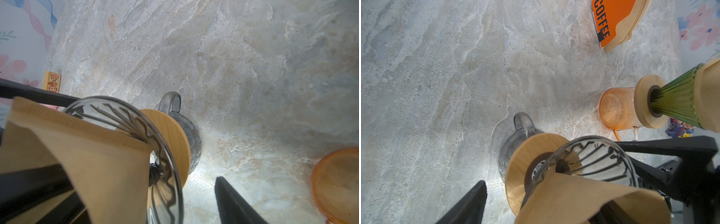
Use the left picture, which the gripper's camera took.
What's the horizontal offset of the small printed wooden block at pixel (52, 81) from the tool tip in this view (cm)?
left 30.3
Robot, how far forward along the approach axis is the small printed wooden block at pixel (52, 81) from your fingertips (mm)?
269
